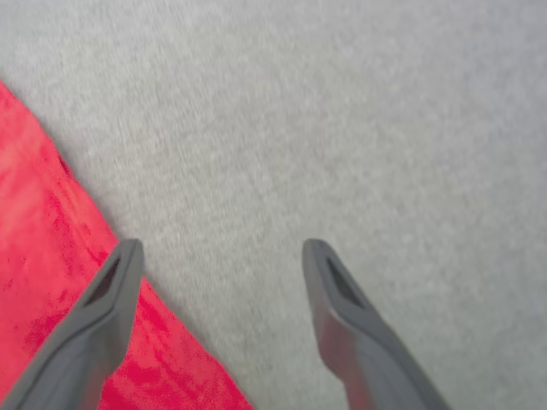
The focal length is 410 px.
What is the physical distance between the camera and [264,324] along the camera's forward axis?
0.469ft

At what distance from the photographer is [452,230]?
151mm

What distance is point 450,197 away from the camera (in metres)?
0.156

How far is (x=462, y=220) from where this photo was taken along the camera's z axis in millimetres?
152

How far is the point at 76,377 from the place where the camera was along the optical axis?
0.207 feet

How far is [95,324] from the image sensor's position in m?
0.074

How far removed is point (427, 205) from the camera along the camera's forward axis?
6.08 inches

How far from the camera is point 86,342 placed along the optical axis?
0.228ft

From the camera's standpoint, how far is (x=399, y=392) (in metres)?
0.067
